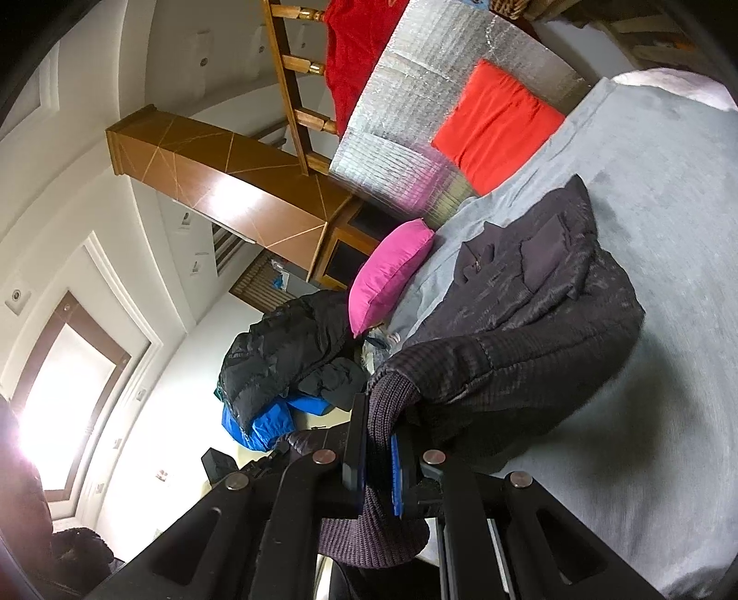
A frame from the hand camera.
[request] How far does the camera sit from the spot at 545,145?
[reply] approx. 49.6 cm
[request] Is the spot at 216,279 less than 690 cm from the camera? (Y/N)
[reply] Y
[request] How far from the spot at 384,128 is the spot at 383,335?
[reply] approx. 78.2 cm
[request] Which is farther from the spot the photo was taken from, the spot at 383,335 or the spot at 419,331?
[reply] the spot at 383,335
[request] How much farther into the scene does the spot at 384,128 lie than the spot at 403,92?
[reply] approx. 14.7 cm
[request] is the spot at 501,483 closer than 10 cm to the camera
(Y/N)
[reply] Y
